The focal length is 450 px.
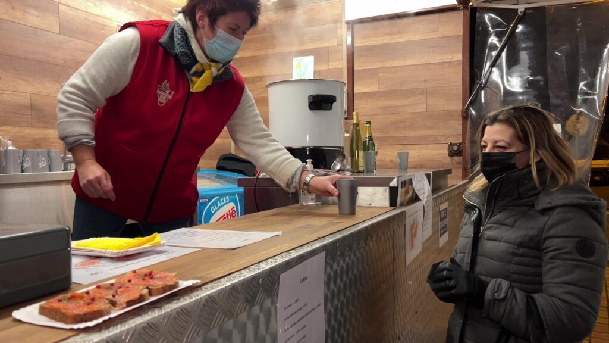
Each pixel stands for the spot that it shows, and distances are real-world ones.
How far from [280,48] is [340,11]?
0.71 m

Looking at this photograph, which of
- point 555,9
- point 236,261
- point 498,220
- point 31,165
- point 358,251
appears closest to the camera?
point 236,261

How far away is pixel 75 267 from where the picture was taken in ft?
2.34

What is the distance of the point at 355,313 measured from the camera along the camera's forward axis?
3.63ft

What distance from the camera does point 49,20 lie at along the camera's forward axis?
9.52ft

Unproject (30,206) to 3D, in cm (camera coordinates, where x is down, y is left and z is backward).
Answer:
(18, 143, -238)

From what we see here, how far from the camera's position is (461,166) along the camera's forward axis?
3.70 metres

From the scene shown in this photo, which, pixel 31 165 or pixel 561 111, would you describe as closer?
pixel 31 165

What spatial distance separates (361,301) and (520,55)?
3087mm

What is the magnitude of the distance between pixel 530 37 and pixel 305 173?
2.78 meters

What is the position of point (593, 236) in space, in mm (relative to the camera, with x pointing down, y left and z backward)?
(161, -723, -1137)

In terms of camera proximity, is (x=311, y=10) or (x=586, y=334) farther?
(x=311, y=10)

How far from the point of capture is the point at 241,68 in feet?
15.1

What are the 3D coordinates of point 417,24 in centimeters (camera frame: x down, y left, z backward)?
(-122, -93, -377)

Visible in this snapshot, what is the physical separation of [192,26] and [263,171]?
0.57m

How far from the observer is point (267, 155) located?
5.45ft

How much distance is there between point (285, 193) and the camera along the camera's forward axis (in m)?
1.90

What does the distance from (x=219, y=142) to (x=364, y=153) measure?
8.73 feet

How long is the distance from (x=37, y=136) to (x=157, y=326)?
2.81 meters

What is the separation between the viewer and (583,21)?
11.0ft

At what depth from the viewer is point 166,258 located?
0.78m

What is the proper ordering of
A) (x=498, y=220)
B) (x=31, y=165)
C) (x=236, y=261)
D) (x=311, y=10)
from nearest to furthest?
(x=236, y=261) → (x=498, y=220) → (x=31, y=165) → (x=311, y=10)

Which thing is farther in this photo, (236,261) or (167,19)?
(167,19)
